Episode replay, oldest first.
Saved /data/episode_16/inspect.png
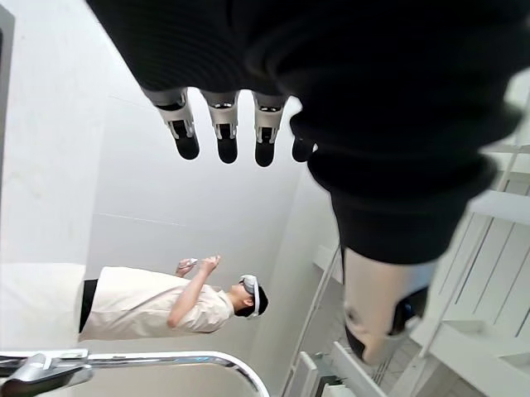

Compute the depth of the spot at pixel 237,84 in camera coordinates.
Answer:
0.079 m
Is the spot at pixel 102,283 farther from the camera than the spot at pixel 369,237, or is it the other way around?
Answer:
The spot at pixel 102,283
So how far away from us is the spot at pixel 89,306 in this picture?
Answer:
1.089 m
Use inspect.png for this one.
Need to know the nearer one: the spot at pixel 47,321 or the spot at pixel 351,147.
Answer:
The spot at pixel 351,147
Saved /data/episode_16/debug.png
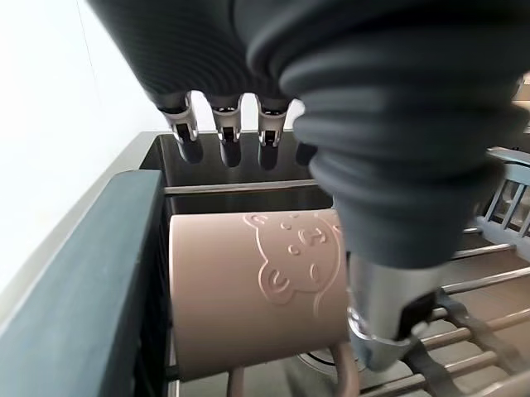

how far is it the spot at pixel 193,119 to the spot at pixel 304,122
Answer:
0.098 m
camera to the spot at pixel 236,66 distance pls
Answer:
0.075 m
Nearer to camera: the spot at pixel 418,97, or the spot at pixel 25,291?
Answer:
The spot at pixel 418,97
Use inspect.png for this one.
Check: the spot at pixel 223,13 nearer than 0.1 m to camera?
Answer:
Yes
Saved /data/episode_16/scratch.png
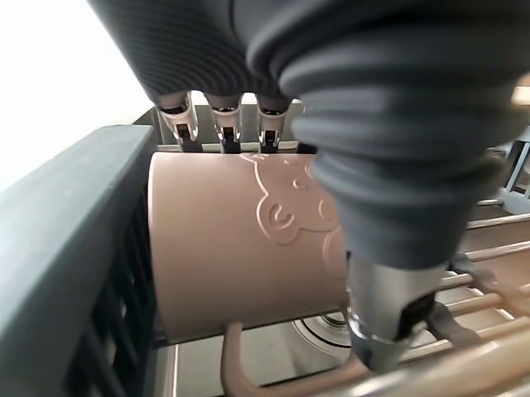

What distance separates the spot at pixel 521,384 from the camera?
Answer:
0.076 m
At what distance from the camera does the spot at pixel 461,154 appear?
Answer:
0.049 m
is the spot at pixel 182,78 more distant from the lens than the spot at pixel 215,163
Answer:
No
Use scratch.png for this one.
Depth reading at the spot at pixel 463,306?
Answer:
0.115 m
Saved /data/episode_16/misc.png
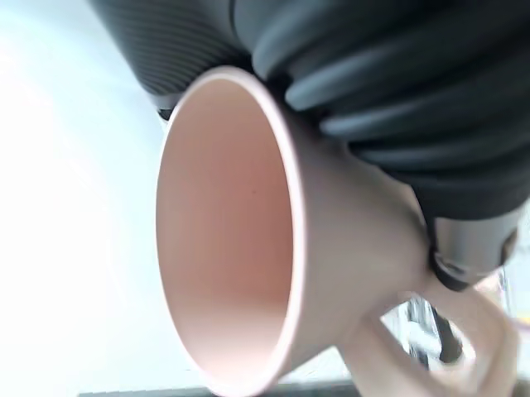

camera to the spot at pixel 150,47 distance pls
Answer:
0.071 m
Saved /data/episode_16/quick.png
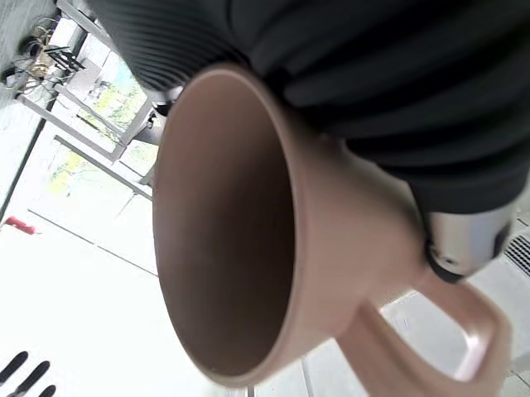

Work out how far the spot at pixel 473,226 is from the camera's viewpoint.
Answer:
0.066 m
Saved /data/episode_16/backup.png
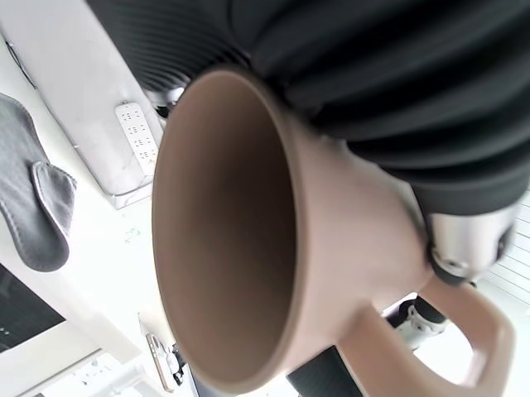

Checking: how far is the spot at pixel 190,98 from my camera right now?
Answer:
0.077 m
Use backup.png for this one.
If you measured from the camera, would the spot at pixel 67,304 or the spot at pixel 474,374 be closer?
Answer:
The spot at pixel 474,374
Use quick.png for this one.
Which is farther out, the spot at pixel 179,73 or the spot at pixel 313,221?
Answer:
The spot at pixel 179,73
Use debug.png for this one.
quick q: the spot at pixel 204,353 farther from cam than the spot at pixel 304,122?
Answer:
Yes
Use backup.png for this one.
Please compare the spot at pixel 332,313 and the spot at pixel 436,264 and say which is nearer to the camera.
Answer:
The spot at pixel 332,313
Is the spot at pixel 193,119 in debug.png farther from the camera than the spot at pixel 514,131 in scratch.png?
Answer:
Yes
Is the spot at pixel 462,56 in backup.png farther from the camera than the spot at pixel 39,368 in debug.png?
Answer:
No
